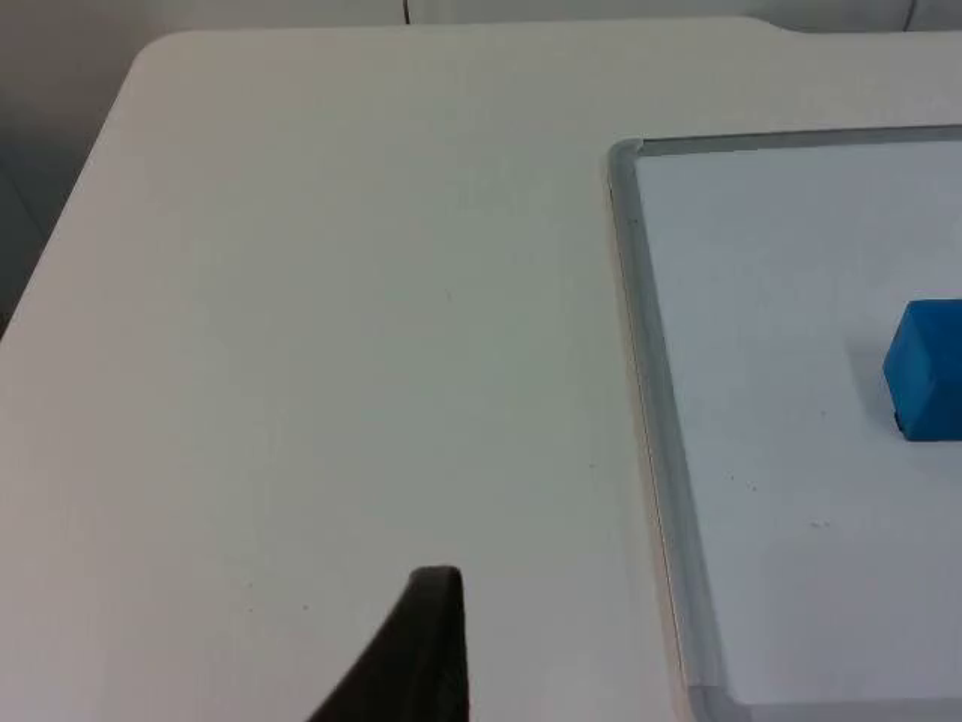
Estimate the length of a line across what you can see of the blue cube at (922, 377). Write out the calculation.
Physical span ≈ 6.7 cm
Edge pixels: (922, 300), (922, 441)
Span in the image = 441 - 300 = 141 px
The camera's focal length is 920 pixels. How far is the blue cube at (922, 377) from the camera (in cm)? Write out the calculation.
Distance = focal length · physical span / span in the image = 920 · 6.7 / 141 = 43.7 cm
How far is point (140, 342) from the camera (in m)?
0.513
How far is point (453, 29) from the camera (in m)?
0.718
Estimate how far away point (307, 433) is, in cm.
46.8
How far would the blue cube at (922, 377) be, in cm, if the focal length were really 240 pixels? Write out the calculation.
Distance = focal length · physical span / span in the image = 240 · 6.7 / 141 = 11.4 cm
